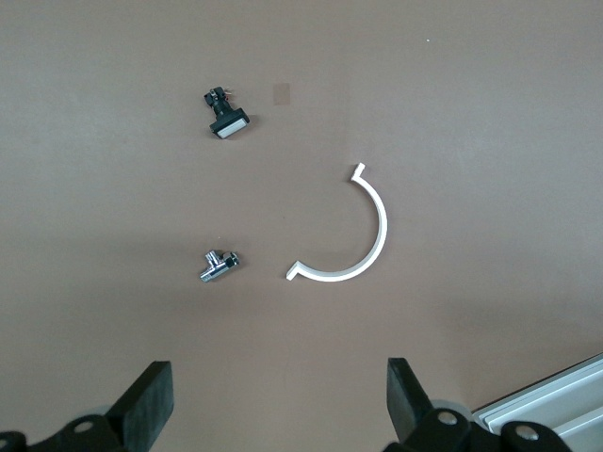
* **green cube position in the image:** Not in frame.
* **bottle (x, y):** No bottle visible.
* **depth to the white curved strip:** 524mm.
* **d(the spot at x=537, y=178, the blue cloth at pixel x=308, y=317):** Not visible.
